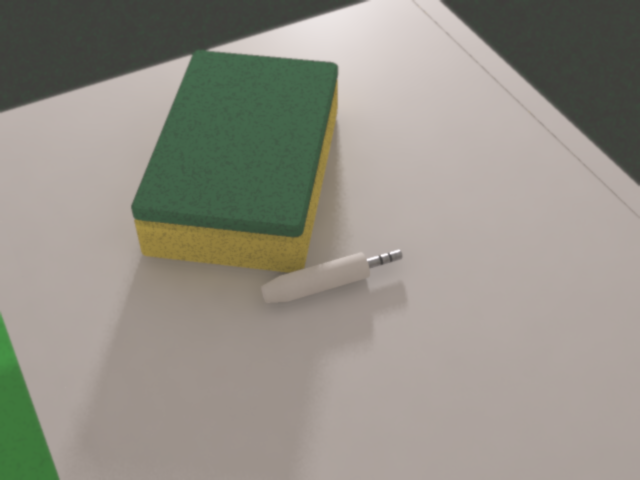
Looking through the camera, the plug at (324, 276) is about 0.305 meters away.
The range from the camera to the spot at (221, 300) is 0.309 meters.
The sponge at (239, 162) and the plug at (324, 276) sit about 0.052 meters from each other.
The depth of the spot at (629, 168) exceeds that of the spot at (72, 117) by 1.871 meters.
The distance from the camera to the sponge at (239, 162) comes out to 0.318 meters.
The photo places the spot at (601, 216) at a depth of 0.335 meters.
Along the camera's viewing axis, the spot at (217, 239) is 0.307 meters out.
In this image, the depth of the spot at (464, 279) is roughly 0.315 meters.
